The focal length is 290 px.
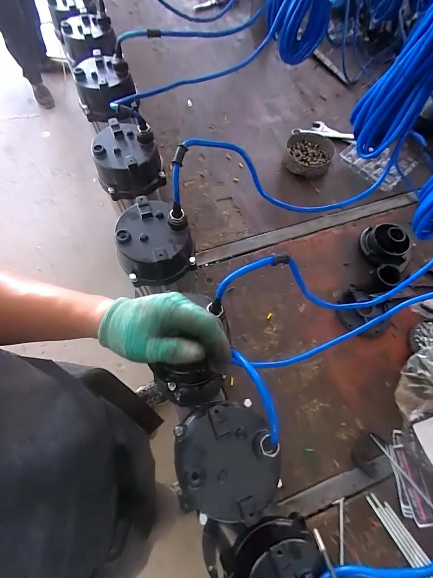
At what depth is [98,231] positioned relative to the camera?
1.673 m

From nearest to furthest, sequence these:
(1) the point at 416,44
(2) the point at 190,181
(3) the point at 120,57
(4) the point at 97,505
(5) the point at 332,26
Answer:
1. (4) the point at 97,505
2. (1) the point at 416,44
3. (3) the point at 120,57
4. (2) the point at 190,181
5. (5) the point at 332,26

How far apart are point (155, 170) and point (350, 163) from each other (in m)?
0.576

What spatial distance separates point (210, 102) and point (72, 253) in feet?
3.739

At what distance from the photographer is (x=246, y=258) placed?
718 mm

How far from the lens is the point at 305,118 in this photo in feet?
2.881

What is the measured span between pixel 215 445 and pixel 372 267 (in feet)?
1.875

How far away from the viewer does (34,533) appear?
0.216 metres

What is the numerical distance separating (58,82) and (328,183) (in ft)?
6.311

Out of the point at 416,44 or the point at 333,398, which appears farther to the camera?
the point at 333,398

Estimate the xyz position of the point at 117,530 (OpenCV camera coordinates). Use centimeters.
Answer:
(-11.4, 28.0, 34.1)

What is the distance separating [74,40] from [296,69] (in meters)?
0.698

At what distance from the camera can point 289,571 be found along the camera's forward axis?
0.278 metres

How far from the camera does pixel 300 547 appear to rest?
0.296 m

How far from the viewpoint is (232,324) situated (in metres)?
0.635

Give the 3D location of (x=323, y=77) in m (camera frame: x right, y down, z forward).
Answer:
(0.370, -0.734, 1.019)

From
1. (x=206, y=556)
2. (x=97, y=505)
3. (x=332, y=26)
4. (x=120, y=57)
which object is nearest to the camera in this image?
(x=97, y=505)

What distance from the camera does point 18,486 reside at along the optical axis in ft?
0.689

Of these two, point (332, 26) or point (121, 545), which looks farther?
point (332, 26)

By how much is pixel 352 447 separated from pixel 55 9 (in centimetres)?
113.9

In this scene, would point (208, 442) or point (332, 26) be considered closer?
point (208, 442)

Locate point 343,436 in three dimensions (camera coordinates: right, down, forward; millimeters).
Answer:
(241, 280, 557)

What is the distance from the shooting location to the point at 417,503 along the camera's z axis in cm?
51.4
